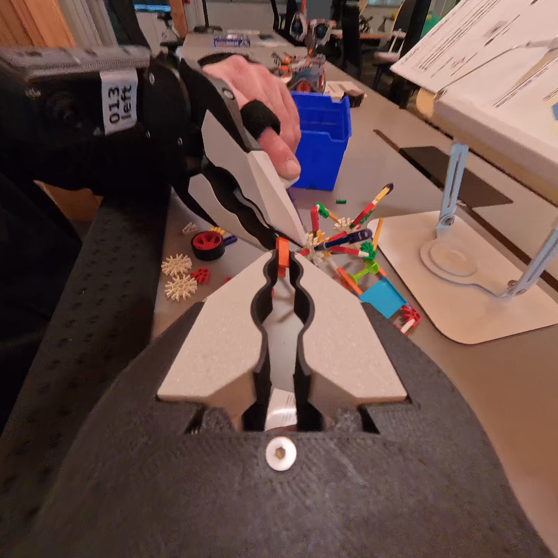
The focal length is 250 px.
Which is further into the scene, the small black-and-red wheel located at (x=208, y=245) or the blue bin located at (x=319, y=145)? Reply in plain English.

Of the small black-and-red wheel located at (x=208, y=245) and the blue bin located at (x=319, y=145), the one farther from the camera is the blue bin.

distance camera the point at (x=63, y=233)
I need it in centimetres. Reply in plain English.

Seen from the camera, the point at (x=63, y=233) lies at a depth of 33.0 centimetres.

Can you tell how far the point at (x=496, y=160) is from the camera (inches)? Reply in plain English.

Seen from the camera, the point at (x=496, y=160) lies at a depth of 9.1 inches.

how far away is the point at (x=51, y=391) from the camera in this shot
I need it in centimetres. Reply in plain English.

The distance from the camera to the point at (x=51, y=391) is 22.0 centimetres.

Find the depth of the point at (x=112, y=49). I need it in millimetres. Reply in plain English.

The depth of the point at (x=112, y=49) is 169 millimetres.

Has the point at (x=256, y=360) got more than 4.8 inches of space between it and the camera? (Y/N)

N

